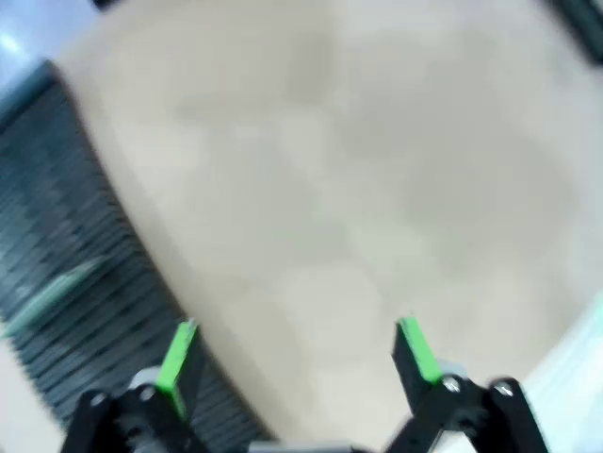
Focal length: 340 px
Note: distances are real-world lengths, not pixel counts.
How far would I have to move to get from the spot at column 79, row 386 to the spot at column 117, row 296 in a straight line? Reply in plain English. -> Best guess: 94 mm.
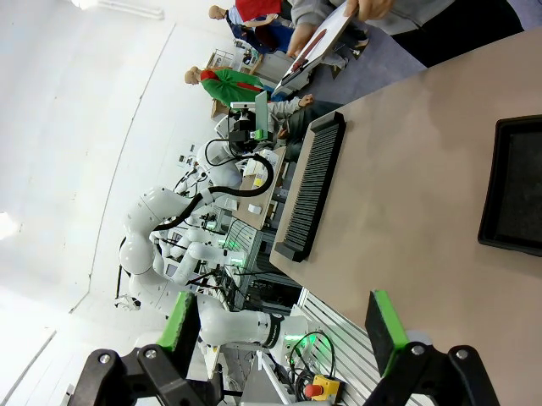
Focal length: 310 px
How far would I have to move to get from the spot at column 452, row 63 to the spot at column 476, row 218 in a straight line? Reply in plain English. -> Best guess: 344 mm.
